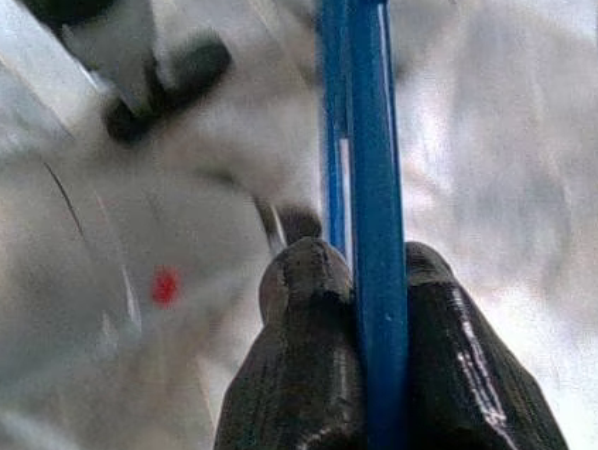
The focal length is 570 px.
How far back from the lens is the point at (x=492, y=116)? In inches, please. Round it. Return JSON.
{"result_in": 28}

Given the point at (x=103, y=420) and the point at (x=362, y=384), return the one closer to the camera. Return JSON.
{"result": "point at (x=362, y=384)"}

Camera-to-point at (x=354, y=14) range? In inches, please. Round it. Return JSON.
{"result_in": 3}

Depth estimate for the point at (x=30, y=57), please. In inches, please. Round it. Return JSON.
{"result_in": 30}

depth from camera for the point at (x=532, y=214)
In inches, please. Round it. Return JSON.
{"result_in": 27}

